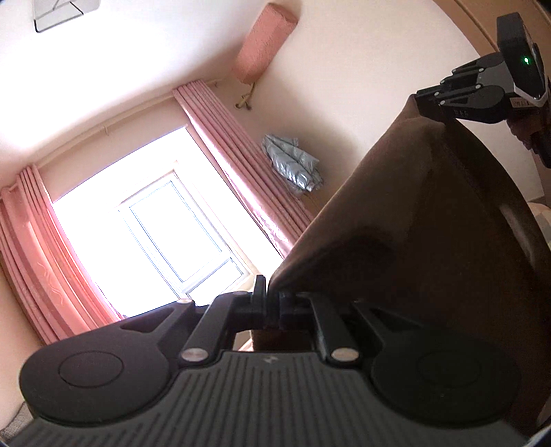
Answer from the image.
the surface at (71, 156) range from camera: 1.84 metres.
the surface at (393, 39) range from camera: 1.34 metres.
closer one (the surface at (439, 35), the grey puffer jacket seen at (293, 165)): The surface at (439, 35).
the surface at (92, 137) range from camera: 1.96 metres.
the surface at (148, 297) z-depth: 2.42 metres.
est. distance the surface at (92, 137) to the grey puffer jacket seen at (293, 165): 1.96 metres.
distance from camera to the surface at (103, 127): 2.00 metres.
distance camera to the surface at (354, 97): 1.86 metres.
